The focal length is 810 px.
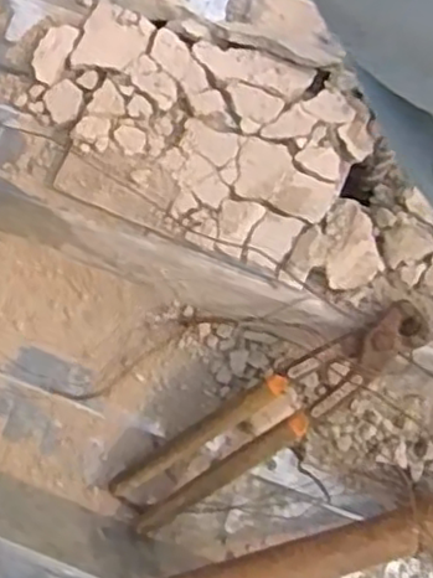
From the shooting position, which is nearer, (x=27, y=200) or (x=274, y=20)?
(x=27, y=200)

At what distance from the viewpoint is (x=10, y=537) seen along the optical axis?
0.489 m

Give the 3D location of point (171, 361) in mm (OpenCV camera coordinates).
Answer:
(-31, 49, 551)

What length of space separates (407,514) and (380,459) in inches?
2.00

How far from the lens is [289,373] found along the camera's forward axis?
50.8 centimetres

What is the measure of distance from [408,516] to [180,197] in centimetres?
23.6

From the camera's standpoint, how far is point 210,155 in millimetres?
504

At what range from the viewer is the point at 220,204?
19.50 inches

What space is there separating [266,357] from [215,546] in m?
0.128

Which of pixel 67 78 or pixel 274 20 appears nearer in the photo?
pixel 67 78

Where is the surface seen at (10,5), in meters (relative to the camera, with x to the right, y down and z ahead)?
(-0.139, -0.192, 0.534)

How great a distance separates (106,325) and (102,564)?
0.155 m

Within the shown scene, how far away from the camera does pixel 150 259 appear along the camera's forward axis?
0.522 metres

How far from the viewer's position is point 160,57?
51.4cm

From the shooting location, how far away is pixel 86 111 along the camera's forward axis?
1.669 ft

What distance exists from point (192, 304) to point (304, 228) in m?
0.099

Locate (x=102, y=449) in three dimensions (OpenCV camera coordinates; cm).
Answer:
(-7.7, 10.8, 54.4)

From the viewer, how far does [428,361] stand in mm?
509

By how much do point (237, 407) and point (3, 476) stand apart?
0.166m

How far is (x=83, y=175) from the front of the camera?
50.1 cm
